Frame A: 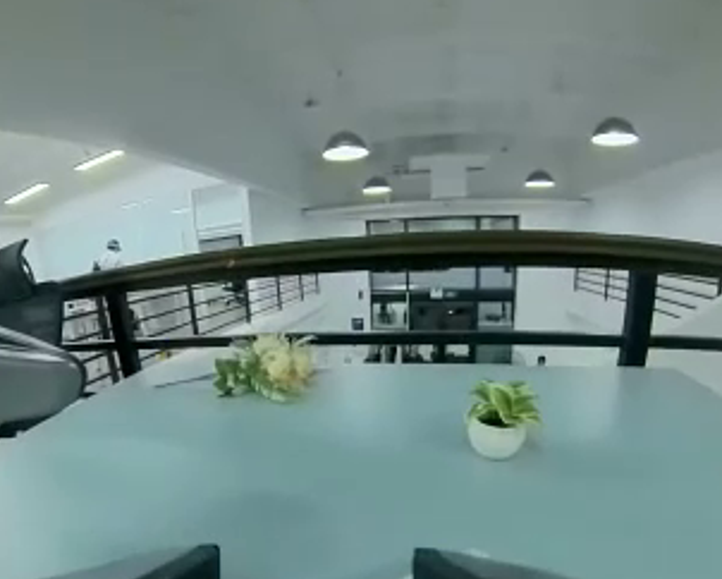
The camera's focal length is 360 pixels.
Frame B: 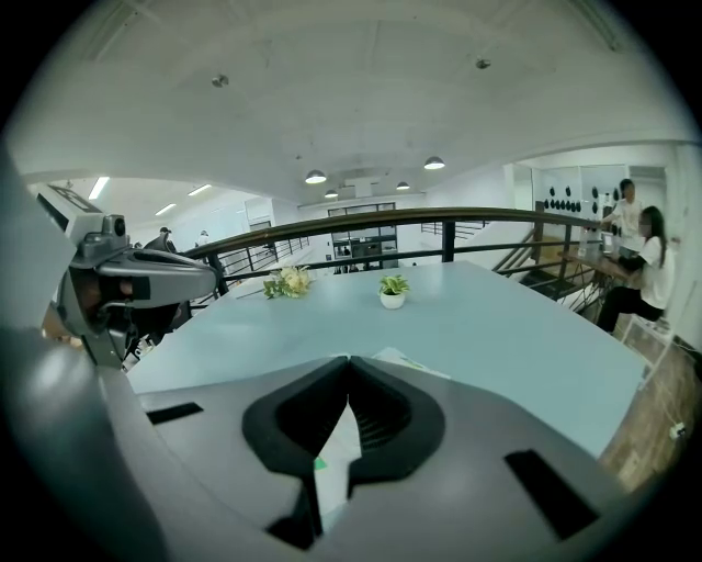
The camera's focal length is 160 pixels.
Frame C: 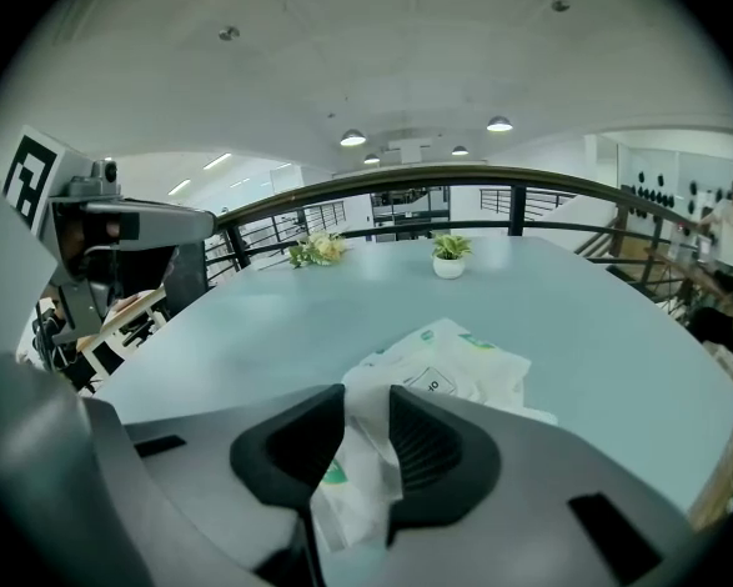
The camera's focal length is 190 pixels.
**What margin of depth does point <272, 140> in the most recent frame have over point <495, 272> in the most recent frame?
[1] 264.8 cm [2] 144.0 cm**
[1]

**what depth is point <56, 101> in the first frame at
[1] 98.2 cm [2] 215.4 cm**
[2]

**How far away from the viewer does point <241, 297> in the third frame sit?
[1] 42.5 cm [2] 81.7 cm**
[1]

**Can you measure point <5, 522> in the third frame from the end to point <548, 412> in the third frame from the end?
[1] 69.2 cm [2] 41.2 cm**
[1]

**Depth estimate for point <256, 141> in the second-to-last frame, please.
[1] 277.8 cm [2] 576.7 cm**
[1]

